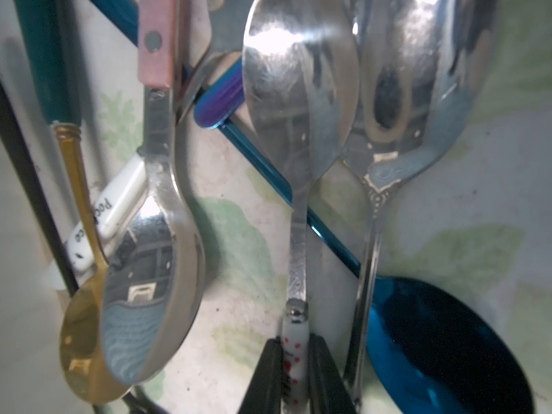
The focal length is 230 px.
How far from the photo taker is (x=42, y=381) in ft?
0.352

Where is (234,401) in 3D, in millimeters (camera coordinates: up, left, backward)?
(-47, 11, -60)

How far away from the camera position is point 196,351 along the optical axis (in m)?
0.108

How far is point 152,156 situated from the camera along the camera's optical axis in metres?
0.087

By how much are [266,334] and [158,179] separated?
72mm

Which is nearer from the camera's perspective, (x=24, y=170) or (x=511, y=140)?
(x=511, y=140)

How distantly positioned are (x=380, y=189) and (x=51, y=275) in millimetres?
147

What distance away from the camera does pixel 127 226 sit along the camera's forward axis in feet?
0.287

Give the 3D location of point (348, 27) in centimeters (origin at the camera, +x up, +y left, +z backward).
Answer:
(4.5, -2.0, -6.3)

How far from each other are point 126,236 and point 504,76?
132mm

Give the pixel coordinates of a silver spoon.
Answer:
[296,89]

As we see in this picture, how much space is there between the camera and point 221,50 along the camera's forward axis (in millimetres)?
82

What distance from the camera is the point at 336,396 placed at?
59 millimetres

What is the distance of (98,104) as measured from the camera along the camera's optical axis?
10.2 cm

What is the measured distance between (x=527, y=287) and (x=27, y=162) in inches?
7.57

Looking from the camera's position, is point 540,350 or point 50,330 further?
point 50,330

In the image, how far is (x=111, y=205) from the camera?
9.8 centimetres

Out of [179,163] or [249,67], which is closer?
[249,67]
